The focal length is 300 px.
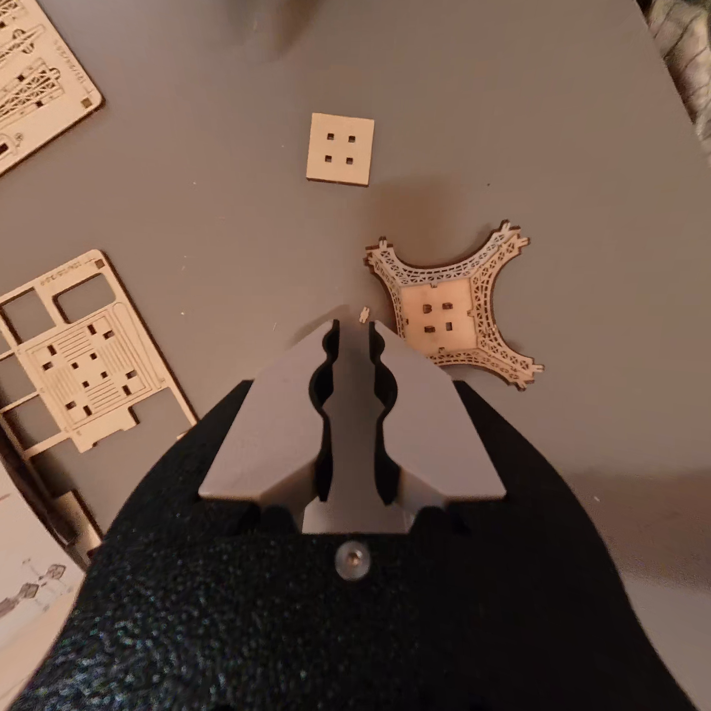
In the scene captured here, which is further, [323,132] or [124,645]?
[323,132]

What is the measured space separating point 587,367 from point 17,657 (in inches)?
12.40

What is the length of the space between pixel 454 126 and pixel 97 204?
7.48 inches

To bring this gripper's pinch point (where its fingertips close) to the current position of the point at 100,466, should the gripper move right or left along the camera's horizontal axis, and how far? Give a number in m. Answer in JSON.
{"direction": "left", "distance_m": 0.138}

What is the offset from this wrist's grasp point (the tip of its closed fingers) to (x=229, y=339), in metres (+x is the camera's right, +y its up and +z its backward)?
(-0.068, -0.006, -0.008)

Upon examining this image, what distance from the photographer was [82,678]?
39mm

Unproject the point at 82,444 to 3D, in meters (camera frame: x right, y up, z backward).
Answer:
(-0.145, -0.048, -0.159)

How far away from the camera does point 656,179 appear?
160 millimetres

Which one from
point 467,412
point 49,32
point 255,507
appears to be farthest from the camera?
point 49,32

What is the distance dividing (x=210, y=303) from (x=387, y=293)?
0.09 metres

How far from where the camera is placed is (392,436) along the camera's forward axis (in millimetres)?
77

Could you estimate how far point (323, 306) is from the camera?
0.528 feet

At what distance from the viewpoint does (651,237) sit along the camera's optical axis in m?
0.16

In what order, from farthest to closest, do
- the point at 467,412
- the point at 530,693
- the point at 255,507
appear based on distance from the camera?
the point at 467,412, the point at 255,507, the point at 530,693

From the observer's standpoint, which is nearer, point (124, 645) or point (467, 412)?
point (124, 645)

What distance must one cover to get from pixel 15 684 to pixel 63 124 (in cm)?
26.4

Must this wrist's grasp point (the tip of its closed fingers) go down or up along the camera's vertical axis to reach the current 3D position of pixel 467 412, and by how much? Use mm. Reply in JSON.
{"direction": "down", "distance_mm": 31}

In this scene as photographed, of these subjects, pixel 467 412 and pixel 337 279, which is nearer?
pixel 467 412

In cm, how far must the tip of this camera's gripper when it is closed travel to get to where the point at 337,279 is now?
2.9

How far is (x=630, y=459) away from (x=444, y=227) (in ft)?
0.55

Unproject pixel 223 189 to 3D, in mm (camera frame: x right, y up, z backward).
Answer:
(-69, 87, -155)

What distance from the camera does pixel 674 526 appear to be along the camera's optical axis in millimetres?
172

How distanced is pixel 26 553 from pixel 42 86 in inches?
8.93

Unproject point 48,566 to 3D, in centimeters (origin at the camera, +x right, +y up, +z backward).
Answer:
(-15.0, -10.3, -14.5)

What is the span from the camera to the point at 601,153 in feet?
0.52

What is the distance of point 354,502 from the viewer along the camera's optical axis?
168 millimetres

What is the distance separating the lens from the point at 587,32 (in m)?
0.15
